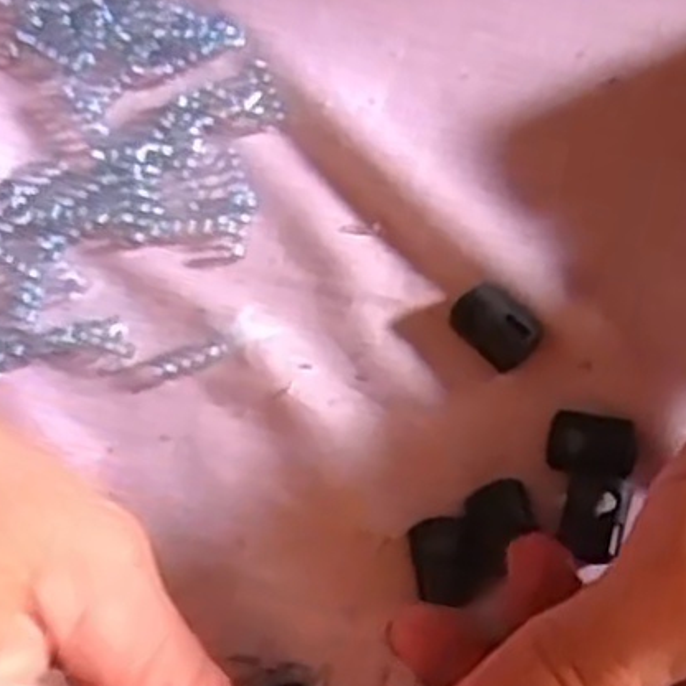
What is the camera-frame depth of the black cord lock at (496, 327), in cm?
27.5
